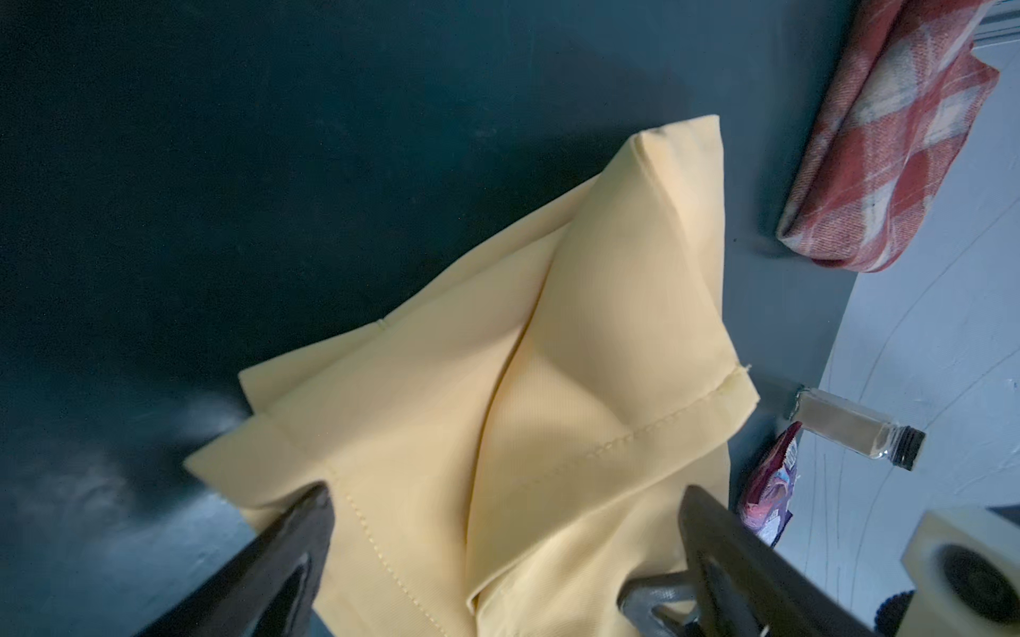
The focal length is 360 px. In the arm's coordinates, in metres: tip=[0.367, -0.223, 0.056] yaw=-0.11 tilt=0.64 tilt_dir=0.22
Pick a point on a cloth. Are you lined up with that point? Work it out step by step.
Cloth: pixel (508, 425)
Going straight down, the gripper lands at: (451, 455)
Error right in the picture ~ 0.017 m
Error up in the picture ~ 0.007 m
Picture right, in the arm's axes = (cos(yaw), sin(yaw)) = (cos(-0.11), sin(-0.11)) = (0.994, -0.110)
Picture up, in the arm's axes = (-sin(yaw), cos(yaw)) = (0.110, 0.994)
Move = error right * picture right + error up * picture up = 0.017 * (0.994, -0.110) + 0.007 * (0.110, 0.994) = (0.018, 0.005) m
Goal = tip + move = (0.367, -0.223) + (0.018, 0.005) = (0.385, -0.218) m
Distance to move = sqrt(0.018**2 + 0.005**2) = 0.019 m
Lined up (within 0.02 m)? 0.019 < 0.02, so yes
